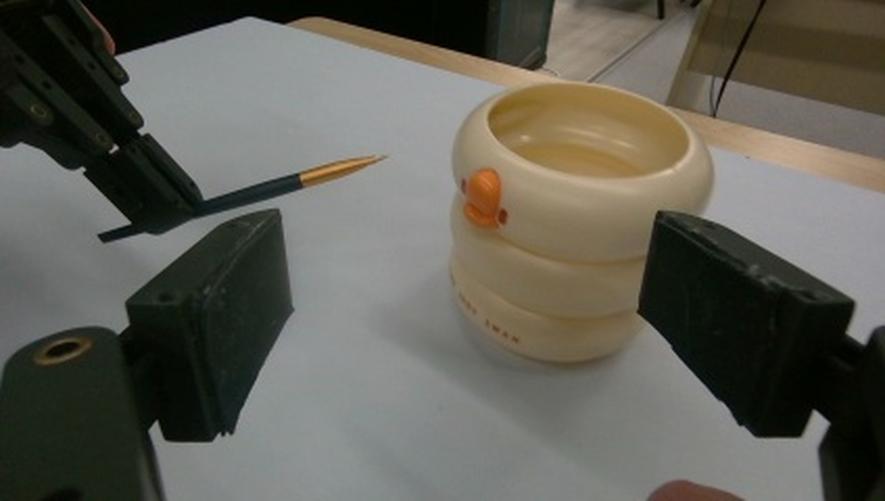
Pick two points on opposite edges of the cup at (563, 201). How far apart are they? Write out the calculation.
True size ≈ 12.6 cm
Endpoints: (491, 338), (623, 91)
Apparent size = √((623 - 491)² + (338 - 91)²) = 280 px
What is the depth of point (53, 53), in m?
0.179
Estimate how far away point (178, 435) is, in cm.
7.3
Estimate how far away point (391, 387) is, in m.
0.203
